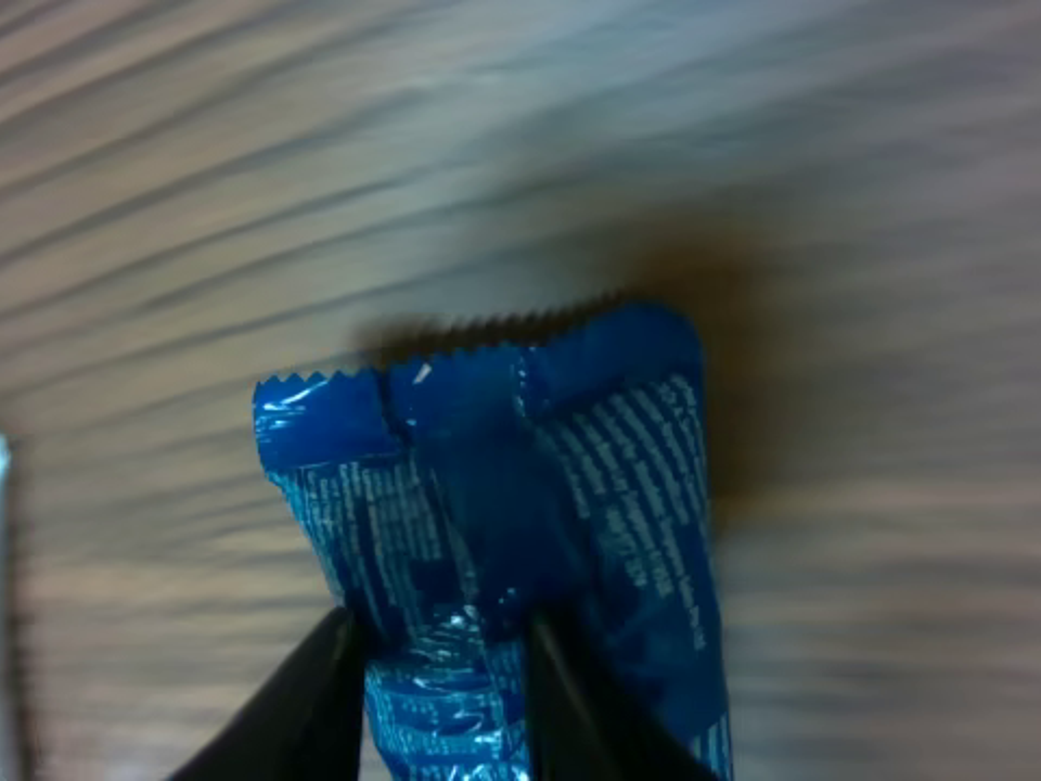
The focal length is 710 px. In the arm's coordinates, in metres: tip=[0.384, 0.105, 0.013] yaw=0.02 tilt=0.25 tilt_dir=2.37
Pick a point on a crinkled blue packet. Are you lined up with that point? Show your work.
Crinkled blue packet: at (486, 474)
Where the gripper would land: (443, 645)
Offset right in the picture: about 0.004 m
Offset up in the picture: about 0.024 m
Picture right, in the arm's axes = (cos(yaw), sin(yaw)) = (cos(0.02), sin(0.02)) = (1.000, 0.020)
Picture up, in the arm's axes = (-sin(yaw), cos(yaw)) = (-0.020, 1.000)
Move = offset right * picture right + offset up * picture up = 0.004 * (1.000, 0.020) + 0.024 * (-0.020, 1.000) = (0.004, 0.024) m
New position = tip + move = (0.384, 0.105) + (0.004, 0.024) = (0.388, 0.129) m
Distance to move = sqrt(0.004^2 + 0.024^2) = 0.024 m
Lined up (within 0.02 m)? 0.024 >= 0.02, so no
